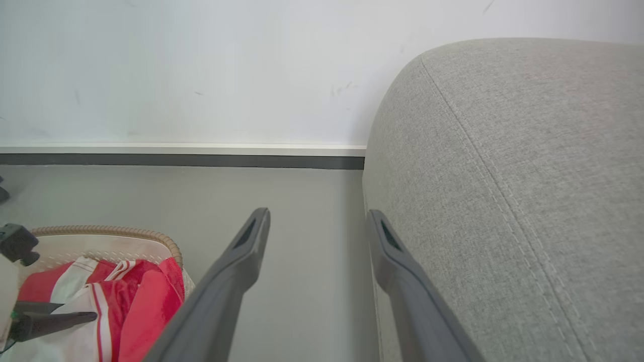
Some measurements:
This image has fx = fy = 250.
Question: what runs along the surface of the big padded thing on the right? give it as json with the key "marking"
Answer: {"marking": "a stitched seam"}

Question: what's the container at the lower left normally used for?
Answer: it's normally used for holding or storing things, like cloth items.

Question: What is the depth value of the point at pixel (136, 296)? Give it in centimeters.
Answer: 24.8 centimeters.

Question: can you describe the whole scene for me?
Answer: a grey fabric-covered padded piece of furniture fills the right side, next to a plain grey floor and a white wall with a dark strip along its base. at the lower left there's a rounded container with red and white fabric in it, with another dark gripper-like part reaching in. two grey gripper fingers stick up from the bottom of the view.

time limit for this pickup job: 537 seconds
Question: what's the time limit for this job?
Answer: 537 seconds

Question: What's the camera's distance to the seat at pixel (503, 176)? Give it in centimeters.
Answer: 15.0 centimeters.

